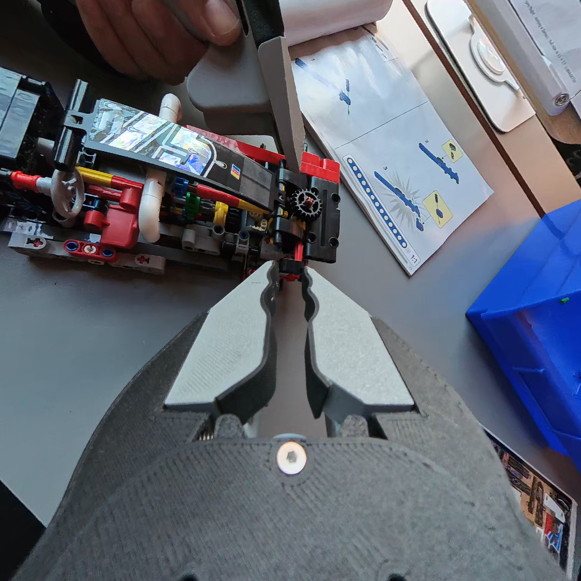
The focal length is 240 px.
- larger camera distance point [516, 90] or point [119, 244]: point [516, 90]
- larger camera distance point [66, 575] or point [112, 266]: point [112, 266]
- larger camera distance point [118, 269] or point [50, 140]: point [118, 269]
